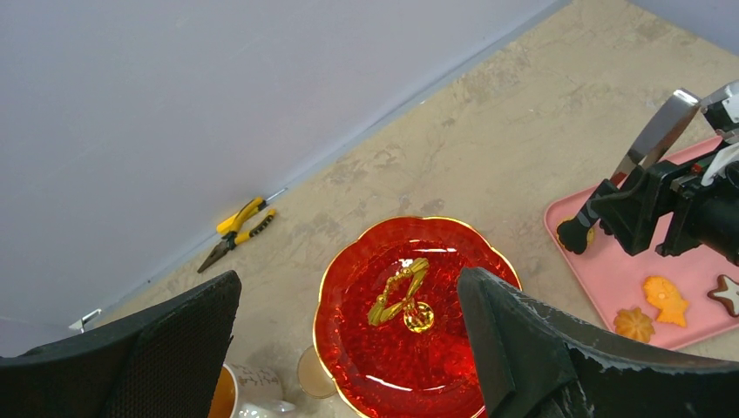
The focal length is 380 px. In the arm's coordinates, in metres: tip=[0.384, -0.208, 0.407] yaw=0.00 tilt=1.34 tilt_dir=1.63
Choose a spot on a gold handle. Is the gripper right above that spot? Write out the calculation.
Gold handle: pixel (419, 321)
Where the gripper would land: (413, 342)
Gap right in the picture: about 0.006 m
Gap up in the picture: about 0.016 m
Picture right, in the arm's axes = (cos(yaw), sin(yaw)) = (cos(0.00), sin(0.00)) = (1.000, 0.000)
Picture up, in the arm's axes = (-sin(yaw), cos(yaw)) = (0.000, 1.000)
Move = gap right * picture right + gap up * picture up = 0.006 * (1.000, 0.000) + 0.016 * (0.000, 1.000) = (0.006, 0.016) m
Target = tip + move = (0.384, -0.208) + (0.006, 0.016) = (0.390, -0.192) m
Length of the move = sqrt(0.006^2 + 0.016^2) = 0.017 m
Lined up (within 0.02 m)? 0.017 < 0.02, so yes
